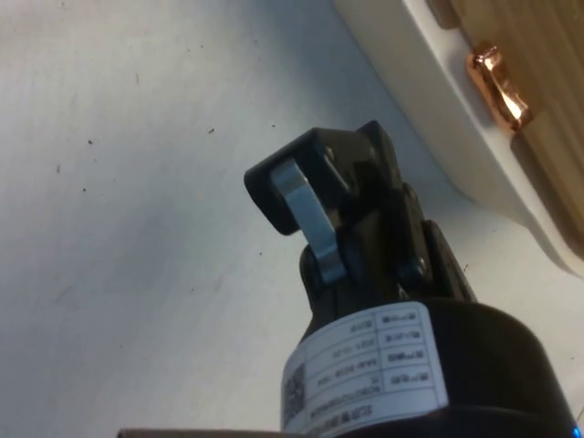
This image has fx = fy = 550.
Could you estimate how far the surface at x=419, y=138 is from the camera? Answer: 0.400 m
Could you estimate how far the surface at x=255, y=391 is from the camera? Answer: 0.425 m
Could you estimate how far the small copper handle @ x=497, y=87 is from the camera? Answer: 0.238 m
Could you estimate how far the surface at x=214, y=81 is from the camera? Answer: 0.347 m
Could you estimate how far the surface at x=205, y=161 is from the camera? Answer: 0.361 m
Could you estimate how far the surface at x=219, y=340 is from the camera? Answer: 0.402 m
